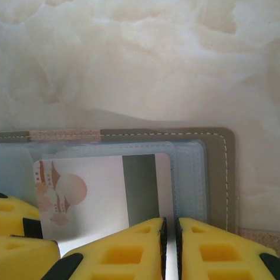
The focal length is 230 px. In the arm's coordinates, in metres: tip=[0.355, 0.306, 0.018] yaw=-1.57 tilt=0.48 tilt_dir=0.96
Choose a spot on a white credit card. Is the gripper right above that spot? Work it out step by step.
White credit card: pixel (100, 186)
Spot straight below the gripper: (172, 228)
Gap right in the picture ≈ -0.029 m
Gap up in the picture ≈ 0.016 m
Picture right, in the arm's axes = (cos(yaw), sin(yaw)) = (cos(-1.57), sin(-1.57)) = (0.001, -1.000)
Picture up, in the arm's axes = (-sin(yaw), cos(yaw)) = (1.000, 0.001)
Move = gap right × picture right + gap up × picture up = -0.029 × (0.001, -1.000) + 0.016 × (1.000, 0.001) = (0.016, 0.029) m
Goal = tip + move = (0.355, 0.306) + (0.016, 0.029) = (0.371, 0.335) m
Distance to move = √(0.016² + 0.029²) = 0.033 m
Lined up (within 0.02 m)? 0.033 ≥ 0.02, so no
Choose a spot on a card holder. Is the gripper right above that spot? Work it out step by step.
Card holder: pixel (217, 175)
Spot straight below the gripper: (172, 228)
Gap right in the picture ≈ 0.017 m
Gap up in the picture ≈ 0.023 m
Picture right, in the arm's axes = (cos(yaw), sin(yaw)) = (cos(-1.57), sin(-1.57)) = (0.001, -1.000)
Picture up, in the arm's axes = (-sin(yaw), cos(yaw)) = (1.000, 0.001)
Move = gap right × picture right + gap up × picture up = 0.017 × (0.001, -1.000) + 0.023 × (1.000, 0.001) = (0.023, -0.017) m
Goal = tip + move = (0.355, 0.306) + (0.023, -0.017) = (0.378, 0.289) m
Distance to move = √(0.023² + (-0.017)²) = 0.029 m
Lined up (within 0.02 m)? 0.029 ≥ 0.02, so no
